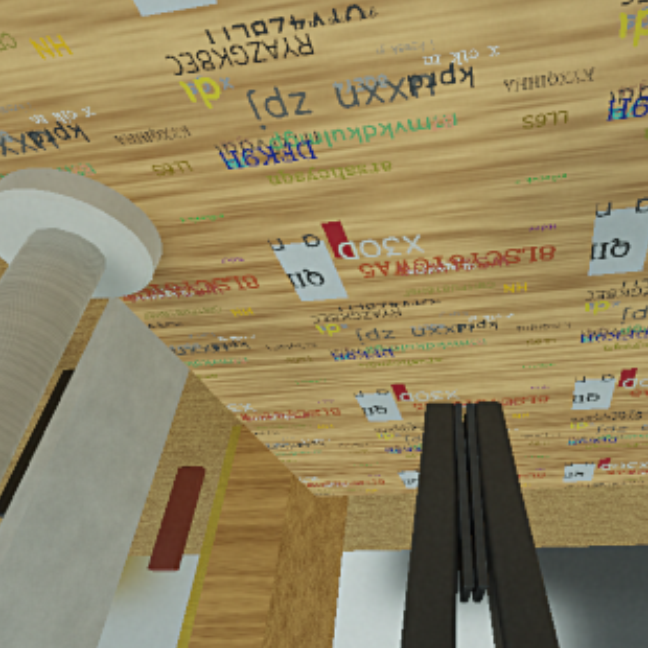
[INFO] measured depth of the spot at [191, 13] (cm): 22.9
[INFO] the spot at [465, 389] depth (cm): 45.5
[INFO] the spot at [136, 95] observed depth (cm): 26.6
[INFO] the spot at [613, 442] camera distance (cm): 50.8
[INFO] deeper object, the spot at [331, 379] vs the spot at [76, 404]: spot at [76, 404]
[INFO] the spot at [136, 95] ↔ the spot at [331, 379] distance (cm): 27.1
